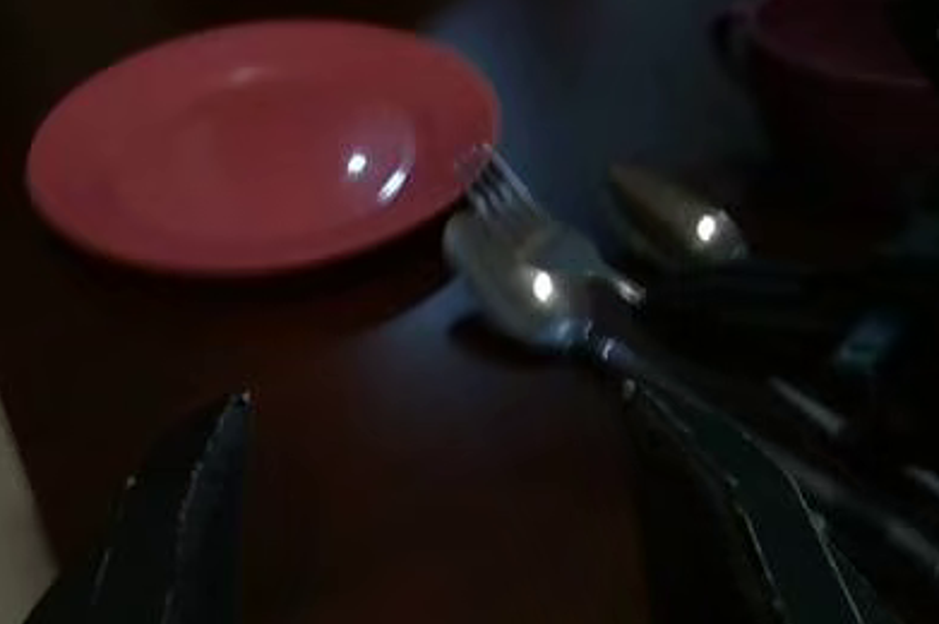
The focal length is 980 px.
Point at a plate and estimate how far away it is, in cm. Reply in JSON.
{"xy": [262, 147], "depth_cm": 45.9}
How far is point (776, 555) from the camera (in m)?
0.076
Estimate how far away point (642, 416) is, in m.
0.098
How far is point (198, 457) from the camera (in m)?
0.092
